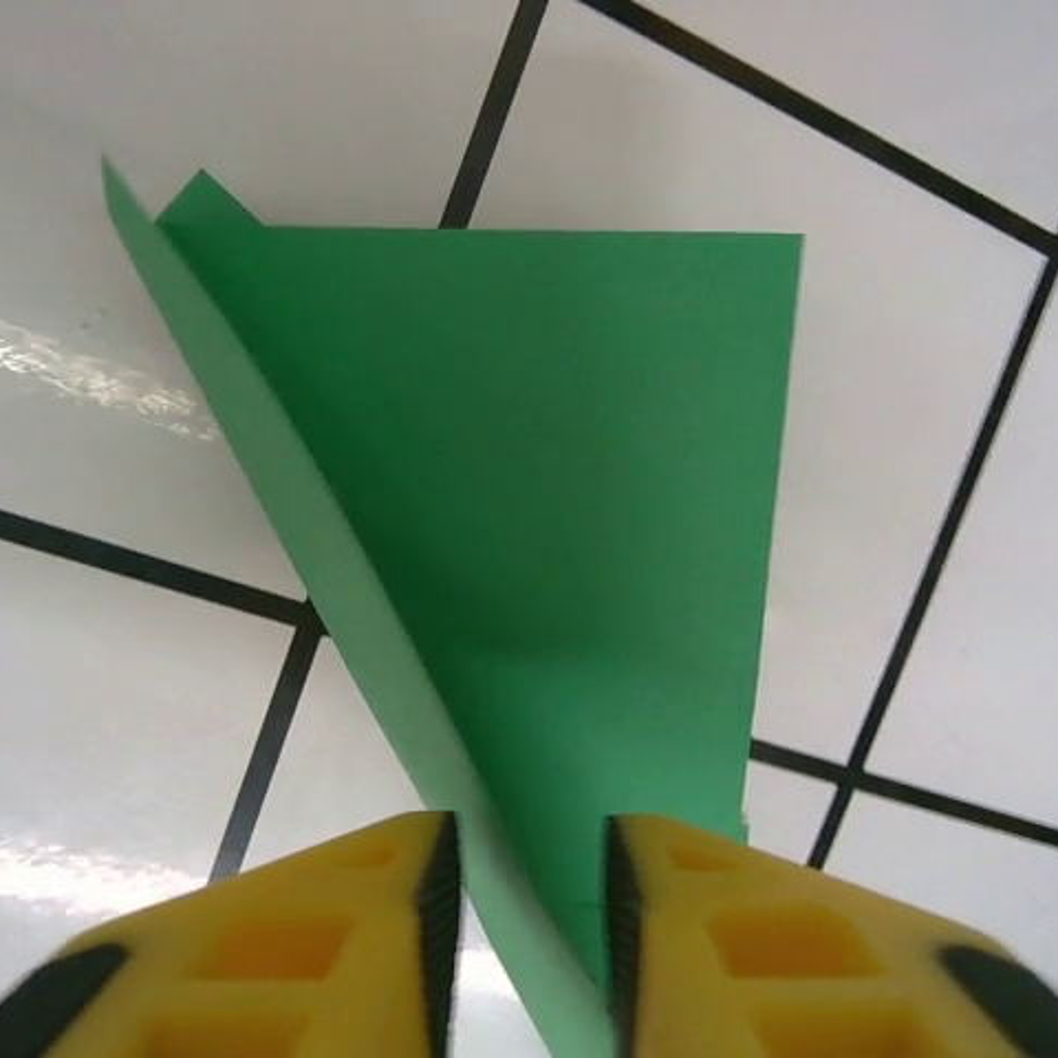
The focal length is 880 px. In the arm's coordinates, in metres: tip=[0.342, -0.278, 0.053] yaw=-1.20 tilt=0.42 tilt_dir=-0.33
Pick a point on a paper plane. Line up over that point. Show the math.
Paper plane: pixel (569, 508)
Spot straight below the gripper: (456, 719)
Error right in the picture ≈ 0.018 m
Error up in the picture ≈ 0.032 m
Picture right, in the arm's axes = (cos(yaw), sin(yaw)) = (cos(-1.20), sin(-1.20)) = (0.362, -0.932)
Picture up, in the arm's axes = (-sin(yaw), cos(yaw)) = (0.932, 0.362)
Move = error right × picture right + error up × picture up = 0.018 × (0.362, -0.932) + 0.032 × (0.932, 0.362) = (0.036, -0.005) m
Target = tip + move = (0.342, -0.278) + (0.036, -0.005) = (0.378, -0.283) m
Length of the move = √(0.036² + (-0.005)²) = 0.036 m
Already lined up (within 0.02 m)? 0.036 ≥ 0.02, so no
